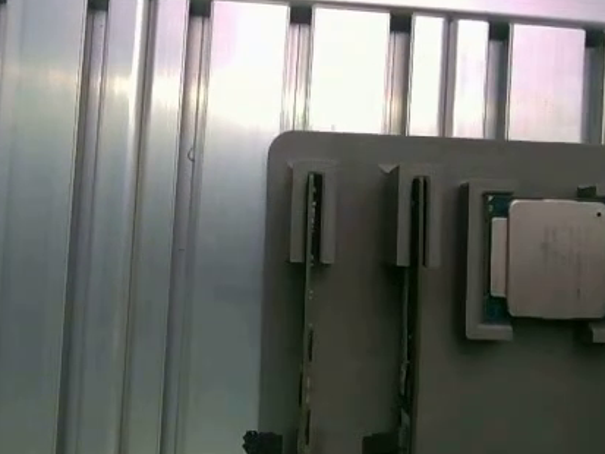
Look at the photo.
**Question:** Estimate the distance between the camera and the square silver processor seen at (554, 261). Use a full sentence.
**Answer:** The distance between the camera and the square silver processor seen at (554, 261) comes out to 20.7 cm.

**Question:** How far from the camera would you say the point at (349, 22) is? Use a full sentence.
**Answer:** The distance from the camera to the point at (349, 22) is 23.0 cm.

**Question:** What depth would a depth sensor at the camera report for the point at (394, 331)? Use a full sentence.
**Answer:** The estimated depth of the point at (394, 331) from the camera is 21.6 cm.

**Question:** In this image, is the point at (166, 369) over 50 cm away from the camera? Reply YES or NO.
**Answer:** NO

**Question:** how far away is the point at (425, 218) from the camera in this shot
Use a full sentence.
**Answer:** From the viewpoint of this photo, the point at (425, 218) is 19.7 cm away.

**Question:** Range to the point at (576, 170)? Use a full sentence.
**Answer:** The point at (576, 170) lies at roughly 22.4 cm from the camera.

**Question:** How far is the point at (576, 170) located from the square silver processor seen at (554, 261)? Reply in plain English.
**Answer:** Straight-line distance, the point at (576, 170) to the square silver processor seen at (554, 261): 4.1 cm.

